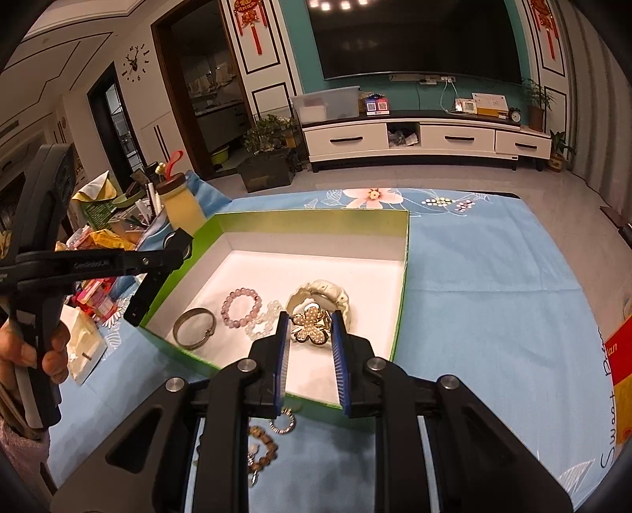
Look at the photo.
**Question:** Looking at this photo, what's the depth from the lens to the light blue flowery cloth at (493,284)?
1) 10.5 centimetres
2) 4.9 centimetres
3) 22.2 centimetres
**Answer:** 3

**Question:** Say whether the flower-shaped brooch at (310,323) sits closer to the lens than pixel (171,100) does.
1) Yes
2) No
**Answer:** 1

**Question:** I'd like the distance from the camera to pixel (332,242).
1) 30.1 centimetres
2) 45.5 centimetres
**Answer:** 1

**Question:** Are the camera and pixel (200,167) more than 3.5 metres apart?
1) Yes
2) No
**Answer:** 2

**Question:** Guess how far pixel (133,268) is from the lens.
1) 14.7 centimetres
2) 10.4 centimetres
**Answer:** 1

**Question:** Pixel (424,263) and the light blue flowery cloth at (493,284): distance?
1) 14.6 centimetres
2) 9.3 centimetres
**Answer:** 2

